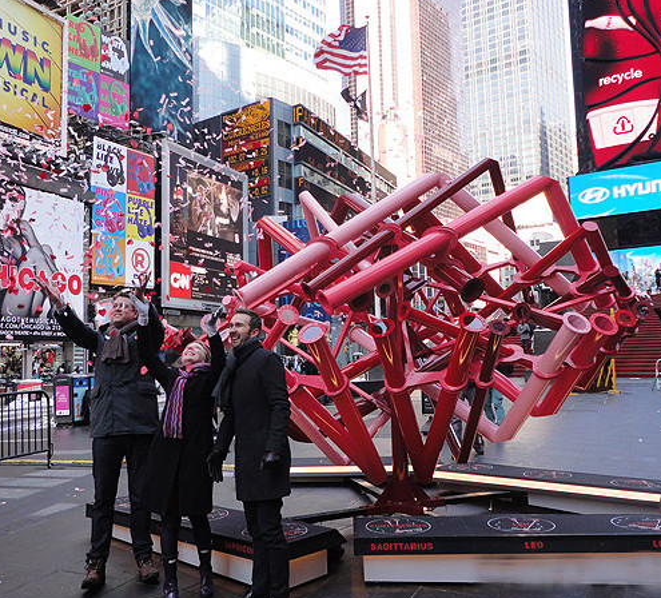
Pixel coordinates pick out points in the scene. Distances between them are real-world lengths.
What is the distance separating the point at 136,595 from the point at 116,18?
175 ft

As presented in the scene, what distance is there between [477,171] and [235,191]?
45.5 m

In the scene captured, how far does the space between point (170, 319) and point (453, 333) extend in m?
43.1

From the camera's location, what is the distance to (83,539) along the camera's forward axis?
624cm

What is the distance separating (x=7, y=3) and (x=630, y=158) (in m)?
38.9

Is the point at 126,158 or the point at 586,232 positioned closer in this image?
the point at 586,232

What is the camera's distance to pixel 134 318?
199 inches

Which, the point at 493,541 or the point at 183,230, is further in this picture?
the point at 183,230

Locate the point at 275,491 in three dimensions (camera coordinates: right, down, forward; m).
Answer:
(-0.35, 1.25, 4.21)

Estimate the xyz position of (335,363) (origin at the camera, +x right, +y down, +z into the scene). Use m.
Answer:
(0.04, 0.54, 5.39)

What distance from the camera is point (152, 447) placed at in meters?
4.66

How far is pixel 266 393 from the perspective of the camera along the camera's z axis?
436cm

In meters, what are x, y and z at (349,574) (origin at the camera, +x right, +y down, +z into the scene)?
(0.14, 2.12, 5.03)

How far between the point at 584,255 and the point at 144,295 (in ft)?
14.2

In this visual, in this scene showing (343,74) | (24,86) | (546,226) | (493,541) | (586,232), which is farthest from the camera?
(546,226)

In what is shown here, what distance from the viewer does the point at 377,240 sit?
526 centimetres

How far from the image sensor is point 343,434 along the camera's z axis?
20.1 feet

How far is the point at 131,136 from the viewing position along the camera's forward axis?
45.2 m

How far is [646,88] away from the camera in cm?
4368

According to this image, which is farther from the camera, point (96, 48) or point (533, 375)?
point (96, 48)

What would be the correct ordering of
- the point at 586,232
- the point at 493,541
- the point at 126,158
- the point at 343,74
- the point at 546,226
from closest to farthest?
the point at 493,541 → the point at 586,232 → the point at 343,74 → the point at 126,158 → the point at 546,226

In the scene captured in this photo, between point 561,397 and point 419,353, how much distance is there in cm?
187

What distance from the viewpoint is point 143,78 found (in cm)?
4665
